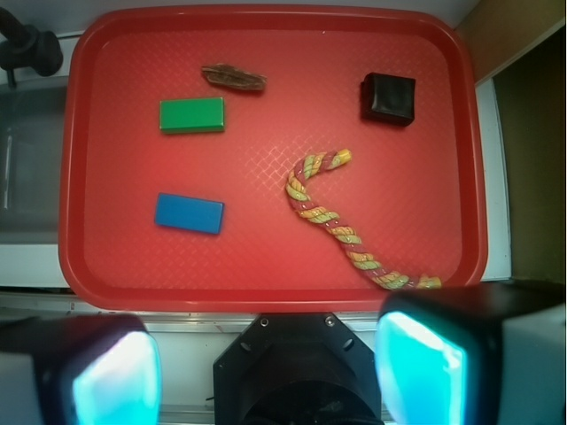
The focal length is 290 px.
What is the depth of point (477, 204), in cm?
25.4
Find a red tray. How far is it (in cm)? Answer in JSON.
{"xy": [265, 274], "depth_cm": 26.1}
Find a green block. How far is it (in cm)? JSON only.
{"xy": [192, 115], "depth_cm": 26.0}
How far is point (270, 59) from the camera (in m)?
0.274
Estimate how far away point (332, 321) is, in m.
0.245
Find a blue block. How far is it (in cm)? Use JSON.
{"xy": [190, 213], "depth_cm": 25.7}
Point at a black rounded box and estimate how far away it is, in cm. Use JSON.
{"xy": [389, 96], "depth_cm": 25.3}
